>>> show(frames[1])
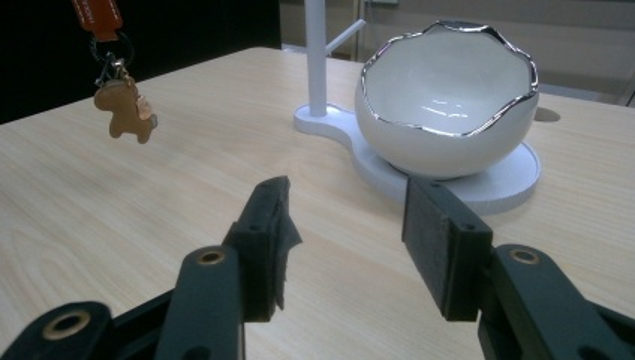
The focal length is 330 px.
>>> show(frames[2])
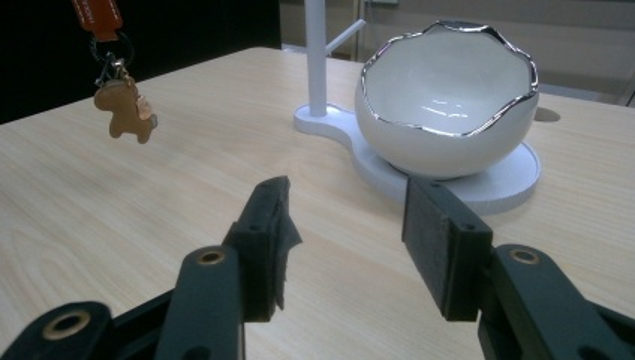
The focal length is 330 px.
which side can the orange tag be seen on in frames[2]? Left
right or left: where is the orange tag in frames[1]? Left
